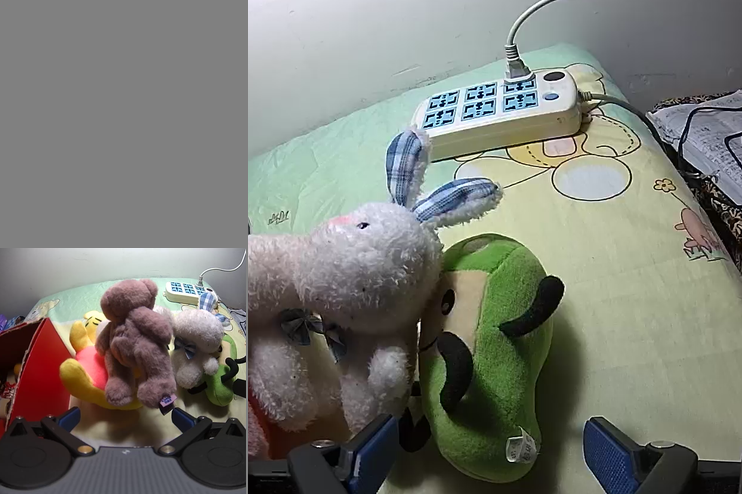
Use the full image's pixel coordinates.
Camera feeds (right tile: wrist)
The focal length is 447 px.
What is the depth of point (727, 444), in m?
0.213
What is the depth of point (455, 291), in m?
0.229
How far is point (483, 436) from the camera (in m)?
0.202
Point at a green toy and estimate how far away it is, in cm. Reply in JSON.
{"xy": [492, 356], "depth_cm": 21.1}
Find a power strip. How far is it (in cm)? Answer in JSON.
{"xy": [498, 111], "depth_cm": 39.8}
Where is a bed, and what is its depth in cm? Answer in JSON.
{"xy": [671, 308], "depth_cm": 27.1}
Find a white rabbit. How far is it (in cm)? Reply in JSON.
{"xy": [337, 296], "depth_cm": 19.7}
